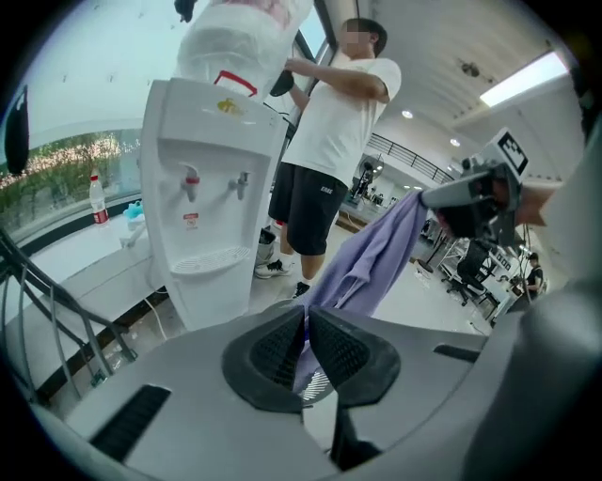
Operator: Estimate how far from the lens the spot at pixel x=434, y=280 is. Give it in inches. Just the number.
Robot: 77
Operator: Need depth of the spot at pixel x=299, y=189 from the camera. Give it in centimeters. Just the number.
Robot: 56
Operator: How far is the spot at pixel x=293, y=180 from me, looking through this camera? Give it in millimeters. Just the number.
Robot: 644
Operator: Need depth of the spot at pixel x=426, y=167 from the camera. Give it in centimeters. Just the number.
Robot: 466
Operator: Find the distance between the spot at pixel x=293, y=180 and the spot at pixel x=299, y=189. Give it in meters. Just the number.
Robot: 0.12
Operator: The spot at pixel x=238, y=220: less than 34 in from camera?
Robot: Yes
